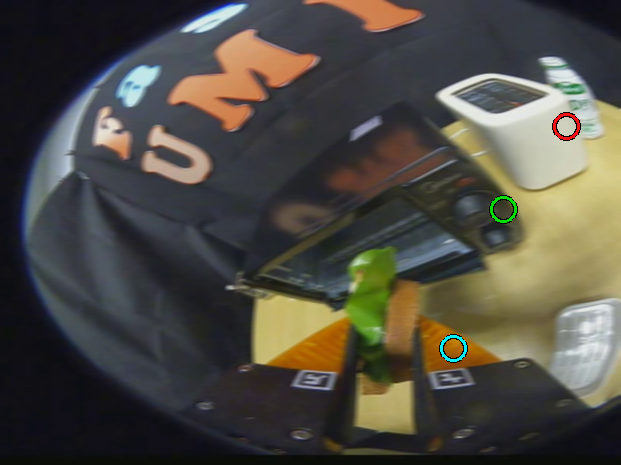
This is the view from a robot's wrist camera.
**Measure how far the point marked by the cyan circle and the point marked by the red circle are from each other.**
~28.4 cm

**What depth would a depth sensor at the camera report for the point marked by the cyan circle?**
8.2 cm from the camera.

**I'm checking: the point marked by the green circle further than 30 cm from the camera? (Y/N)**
N

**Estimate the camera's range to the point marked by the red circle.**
Estimated at 13.1 cm.

